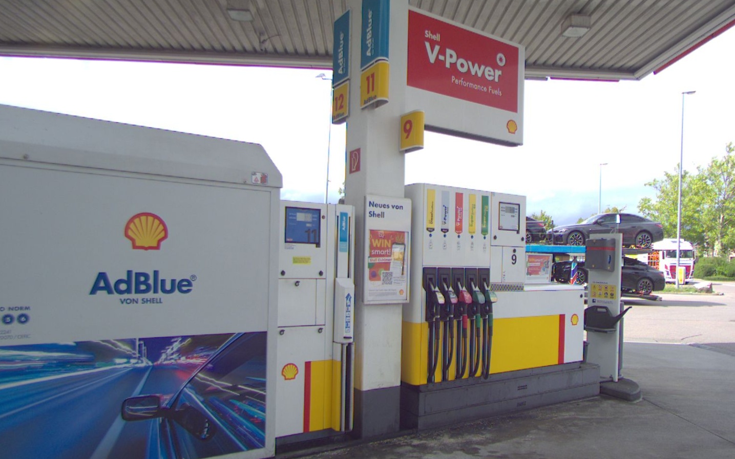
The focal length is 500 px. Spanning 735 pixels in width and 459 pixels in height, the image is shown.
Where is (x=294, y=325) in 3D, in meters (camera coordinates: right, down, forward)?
(-0.55, 0.70, 3.81)

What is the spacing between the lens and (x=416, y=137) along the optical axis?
419cm

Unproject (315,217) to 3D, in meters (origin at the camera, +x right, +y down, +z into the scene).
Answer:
(-0.40, -0.09, 3.97)

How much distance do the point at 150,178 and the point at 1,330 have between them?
113 cm

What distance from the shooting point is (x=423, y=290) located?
443 centimetres

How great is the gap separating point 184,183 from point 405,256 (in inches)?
77.8

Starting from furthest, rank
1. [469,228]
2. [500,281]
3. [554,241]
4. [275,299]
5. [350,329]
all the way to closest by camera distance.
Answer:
[554,241] → [500,281] → [469,228] → [350,329] → [275,299]

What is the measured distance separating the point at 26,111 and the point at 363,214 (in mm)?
2302

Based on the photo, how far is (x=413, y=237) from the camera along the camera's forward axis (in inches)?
175

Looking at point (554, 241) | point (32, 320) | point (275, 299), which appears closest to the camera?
point (32, 320)

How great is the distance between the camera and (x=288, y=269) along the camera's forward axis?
3.85 meters

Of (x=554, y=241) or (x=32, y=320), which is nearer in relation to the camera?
(x=32, y=320)

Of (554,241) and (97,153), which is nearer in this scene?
(97,153)

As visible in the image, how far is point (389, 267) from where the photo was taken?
4.28 meters

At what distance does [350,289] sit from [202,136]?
1.69 metres

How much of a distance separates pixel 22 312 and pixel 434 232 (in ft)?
9.97

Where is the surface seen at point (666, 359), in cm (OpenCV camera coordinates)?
(486, 203, 789)

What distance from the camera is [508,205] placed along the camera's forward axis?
5.03m

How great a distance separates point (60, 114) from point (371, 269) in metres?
2.36

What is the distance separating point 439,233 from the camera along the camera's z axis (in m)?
4.57

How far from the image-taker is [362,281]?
13.6ft

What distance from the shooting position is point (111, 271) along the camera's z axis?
3108 mm

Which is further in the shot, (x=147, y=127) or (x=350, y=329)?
(x=350, y=329)
